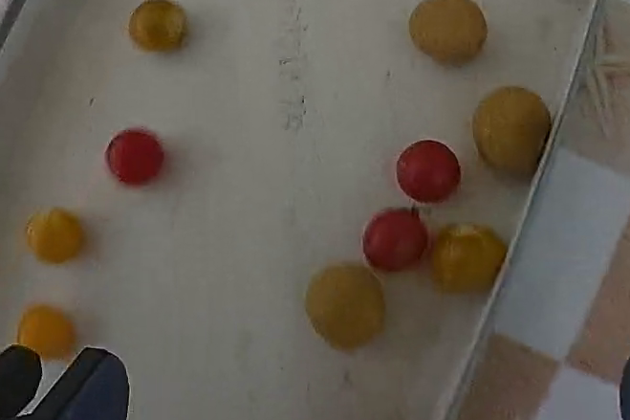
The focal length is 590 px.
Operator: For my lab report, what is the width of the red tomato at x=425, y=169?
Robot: ~0.020 metres.
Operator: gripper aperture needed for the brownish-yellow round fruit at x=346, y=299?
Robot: ~0.024 metres.
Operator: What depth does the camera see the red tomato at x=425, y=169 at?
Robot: ~0.184 metres.
